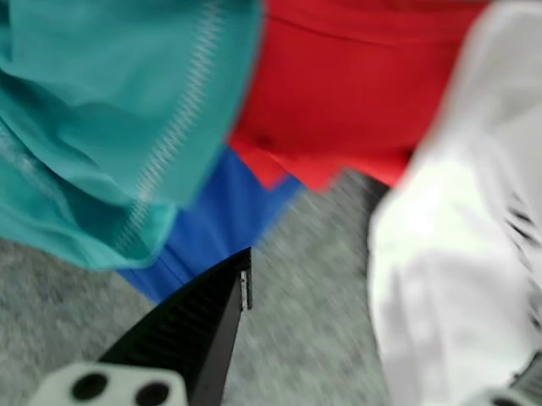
- So how far away from us is the spot at (459, 324) in this picture in metres? Reply in plain English.
- Looks like 0.162 m.
- Please report the distance between the lens and the spot at (120, 361). Measure in metres. Reply in plain English.
- The spot at (120, 361) sits about 0.079 m away.
- What's the depth to the spot at (141, 362) in metres? Reply in plain English.
- 0.080 m, roughly.
- What's the distance between the spot at (156, 46) and the spot at (278, 36) in metres? Reply in plain English.
- Around 0.036 m, point to point.
- Tell me the distance from the viewpoint to the spot at (278, 36). Measure in metres. Reply in plain English.
- About 0.114 m from the camera.
- The spot at (137, 194) — depth in metres? Reply in plain English.
- Close to 0.129 m.
